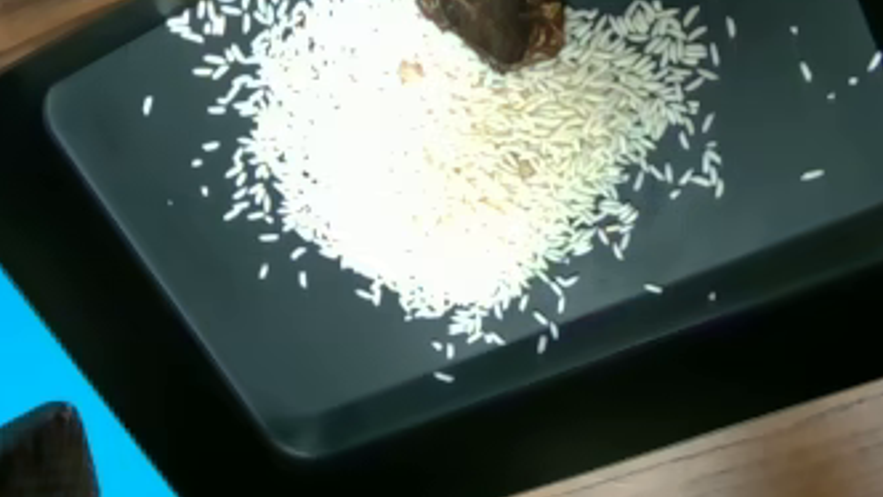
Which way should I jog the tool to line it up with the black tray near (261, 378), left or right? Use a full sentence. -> Aligning the TCP with the black tray near (261, 378) requires a shift to the left.
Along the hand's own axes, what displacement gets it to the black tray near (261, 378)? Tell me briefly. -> Shift 8.9cm to the left, 14.2cm down and 18.0cm forward.
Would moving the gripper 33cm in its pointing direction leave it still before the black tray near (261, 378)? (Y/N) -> N
